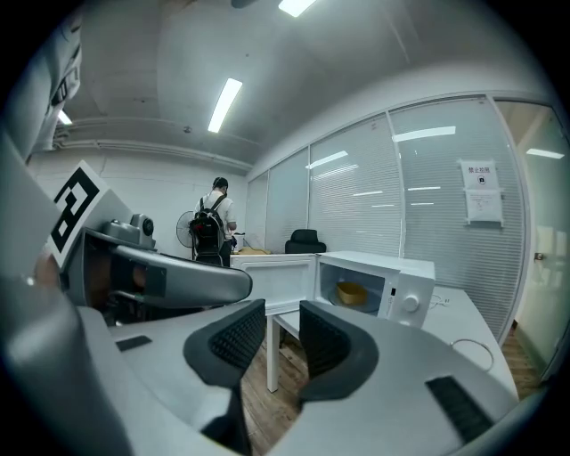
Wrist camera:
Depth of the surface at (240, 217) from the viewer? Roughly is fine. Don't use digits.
three thousand two hundred eighty-seven millimetres

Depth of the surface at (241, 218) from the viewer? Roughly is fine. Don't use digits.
three thousand three hundred millimetres

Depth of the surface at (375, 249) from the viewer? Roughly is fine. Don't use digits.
one thousand sixty-four millimetres

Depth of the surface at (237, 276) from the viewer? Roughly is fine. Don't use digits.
ninety-two millimetres

